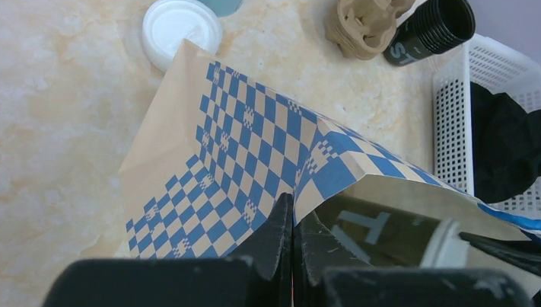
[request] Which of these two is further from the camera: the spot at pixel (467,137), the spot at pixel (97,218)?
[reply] The spot at pixel (467,137)
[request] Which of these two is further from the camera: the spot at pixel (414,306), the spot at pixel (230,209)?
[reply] The spot at pixel (230,209)
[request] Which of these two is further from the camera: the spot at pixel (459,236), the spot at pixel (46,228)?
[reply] The spot at pixel (46,228)
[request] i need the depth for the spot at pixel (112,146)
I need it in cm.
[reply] 40.9 centimetres
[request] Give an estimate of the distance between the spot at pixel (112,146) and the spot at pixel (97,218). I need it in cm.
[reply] 8.5 centimetres
